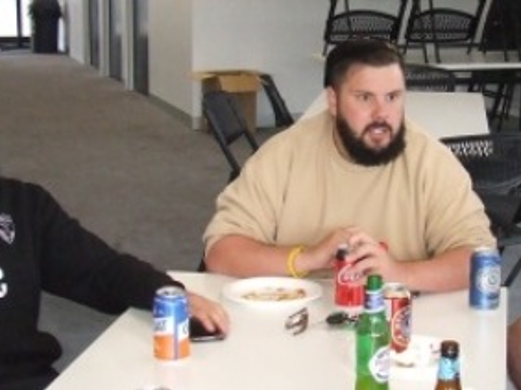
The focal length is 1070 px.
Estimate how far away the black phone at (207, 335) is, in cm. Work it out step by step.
Edges: (189, 321), (224, 339)
Physical span across the line of sight ≈ 7.4 cm
Span in the image = sqrt((224 - 189)^2 + (339 - 321)^2) = 39 px
Depth = focal length * physical span / span in the image = 1070 * 7.4 / 39 = 203.0 cm
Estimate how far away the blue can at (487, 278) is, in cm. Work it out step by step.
Edges: (487, 247), (484, 309)
Physical span across the line of sight ≈ 12.9 cm
Span in the image = sqrt((487 - 484)^2 + (309 - 247)^2) = 62 px
Depth = focal length * physical span / span in the image = 1070 * 12.9 / 62 = 222.6 cm
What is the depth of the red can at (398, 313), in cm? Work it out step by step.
Edges: (396, 282), (404, 351)
Physical span across the line of sight ≈ 12.2 cm
Span in the image = sqrt((404 - 396)^2 + (351 - 282)^2) = 69 px
Depth = focal length * physical span / span in the image = 1070 * 12.2 / 69 = 189.2 cm
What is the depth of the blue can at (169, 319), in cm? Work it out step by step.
Edges: (170, 285), (172, 361)
Physical span across the line of sight ≈ 13.1 cm
Span in the image = sqrt((172 - 170)^2 + (361 - 285)^2) = 76 px
Depth = focal length * physical span / span in the image = 1070 * 13.1 / 76 = 184.4 cm
